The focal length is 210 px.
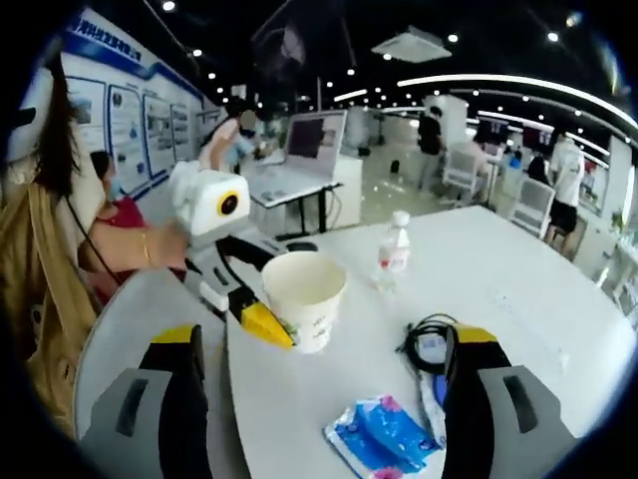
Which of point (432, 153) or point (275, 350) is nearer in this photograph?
point (275, 350)

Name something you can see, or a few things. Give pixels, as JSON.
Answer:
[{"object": "small clear bottle", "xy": [395, 249]}, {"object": "white table", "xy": [518, 289]}, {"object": "black cable coil", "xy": [431, 341]}, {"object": "blue packet", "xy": [384, 439]}]

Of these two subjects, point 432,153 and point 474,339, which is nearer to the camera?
point 474,339

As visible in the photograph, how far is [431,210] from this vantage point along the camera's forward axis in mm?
2904

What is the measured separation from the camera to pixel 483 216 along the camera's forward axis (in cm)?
79.4

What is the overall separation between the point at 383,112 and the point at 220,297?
5413 millimetres

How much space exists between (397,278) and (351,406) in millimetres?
270

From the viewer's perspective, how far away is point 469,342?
0.070 meters

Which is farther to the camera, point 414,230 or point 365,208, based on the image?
point 365,208

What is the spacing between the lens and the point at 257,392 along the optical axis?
0.238 m

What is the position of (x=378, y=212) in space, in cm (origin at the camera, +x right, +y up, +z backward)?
(75.6, 32.5, -283.4)

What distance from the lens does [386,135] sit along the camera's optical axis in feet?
14.924

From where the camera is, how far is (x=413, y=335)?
0.305m

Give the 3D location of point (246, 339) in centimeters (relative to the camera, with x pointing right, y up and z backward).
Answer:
(-13.6, -18.5, -32.6)

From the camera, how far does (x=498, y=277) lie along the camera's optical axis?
424mm

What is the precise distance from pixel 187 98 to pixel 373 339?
14.621ft

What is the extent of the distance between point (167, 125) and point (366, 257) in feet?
11.122

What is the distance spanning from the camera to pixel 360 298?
0.418 meters
